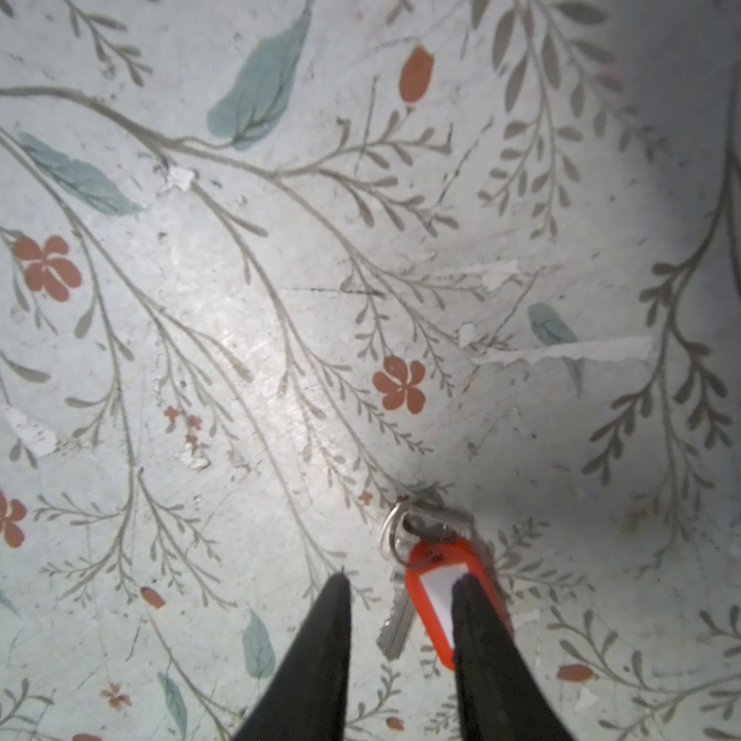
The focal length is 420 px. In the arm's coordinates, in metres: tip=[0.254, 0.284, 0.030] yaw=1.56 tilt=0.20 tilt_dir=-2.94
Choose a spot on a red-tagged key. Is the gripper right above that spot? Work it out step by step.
Red-tagged key: at (447, 559)
Going straight down, the gripper lands at: (401, 532)
Error right in the picture ≈ 0.012 m
Error up in the picture ≈ -0.005 m
Picture right, in the arm's axes = (cos(yaw), sin(yaw)) = (cos(1.56), sin(1.56)) = (0.011, 1.000)
Picture up, in the arm's axes = (-sin(yaw), cos(yaw)) = (-1.000, 0.011)
Move = error right × picture right + error up × picture up = 0.012 × (0.011, 1.000) + (-0.005) × (-1.000, 0.011) = (0.005, 0.012) m
Target = tip + move = (0.254, 0.284) + (0.005, 0.012) = (0.259, 0.296) m
Distance to move = √(0.005² + 0.012²) = 0.013 m
Lined up (within 0.02 m)? 0.013 < 0.02, so yes
